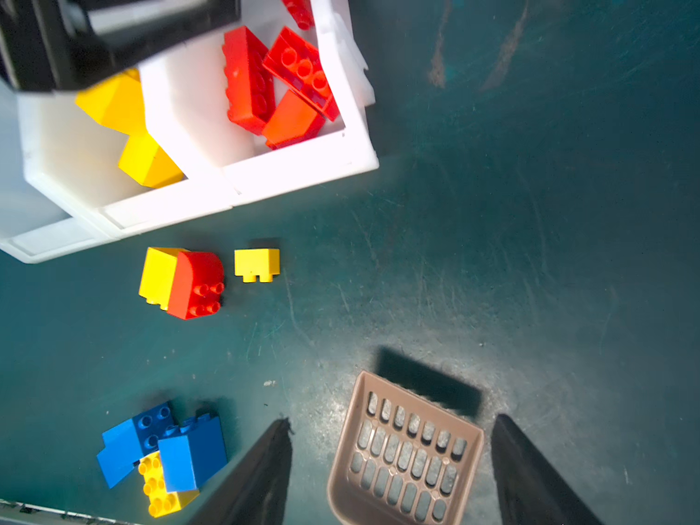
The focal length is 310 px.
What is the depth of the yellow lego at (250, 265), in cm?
24.8
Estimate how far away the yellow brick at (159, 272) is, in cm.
24.1
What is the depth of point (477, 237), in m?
0.22
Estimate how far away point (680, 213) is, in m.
0.18
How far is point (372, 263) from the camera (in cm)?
23.6
